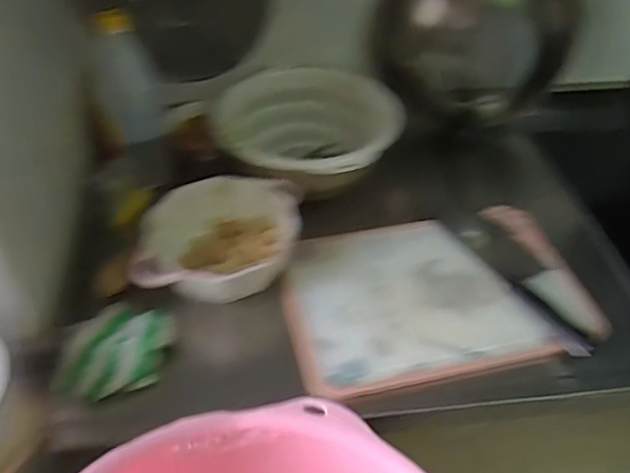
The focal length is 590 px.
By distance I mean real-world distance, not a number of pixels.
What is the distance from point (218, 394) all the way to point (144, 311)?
196 mm

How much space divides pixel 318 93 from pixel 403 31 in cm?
16.7

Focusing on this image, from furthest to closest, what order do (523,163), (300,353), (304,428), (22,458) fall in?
1. (523,163)
2. (300,353)
3. (22,458)
4. (304,428)

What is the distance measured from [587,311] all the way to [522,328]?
3.09 inches

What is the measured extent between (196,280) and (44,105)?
332 millimetres

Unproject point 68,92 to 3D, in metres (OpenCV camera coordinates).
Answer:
(-0.344, -0.201, 0.820)

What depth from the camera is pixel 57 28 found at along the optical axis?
791 millimetres

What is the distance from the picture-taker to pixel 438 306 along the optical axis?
773 mm

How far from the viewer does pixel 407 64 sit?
0.95 metres

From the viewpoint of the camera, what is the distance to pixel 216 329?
754 millimetres

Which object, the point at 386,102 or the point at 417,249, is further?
the point at 386,102

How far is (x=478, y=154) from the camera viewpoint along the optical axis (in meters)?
0.98

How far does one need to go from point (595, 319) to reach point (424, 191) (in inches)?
15.80

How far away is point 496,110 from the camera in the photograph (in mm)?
964

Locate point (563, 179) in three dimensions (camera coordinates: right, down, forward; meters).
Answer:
(0.401, -0.091, 0.945)

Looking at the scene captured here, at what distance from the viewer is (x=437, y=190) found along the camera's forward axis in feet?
3.35

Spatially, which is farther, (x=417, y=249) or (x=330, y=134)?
(x=330, y=134)

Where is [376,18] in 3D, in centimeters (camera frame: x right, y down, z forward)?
(9.6, -33.8, 91.1)

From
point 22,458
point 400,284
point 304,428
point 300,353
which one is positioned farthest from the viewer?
point 400,284

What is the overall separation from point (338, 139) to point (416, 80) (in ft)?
0.55

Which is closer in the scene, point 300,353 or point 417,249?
point 300,353

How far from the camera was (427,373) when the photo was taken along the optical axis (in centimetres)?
67.9

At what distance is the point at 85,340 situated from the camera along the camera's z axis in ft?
2.21
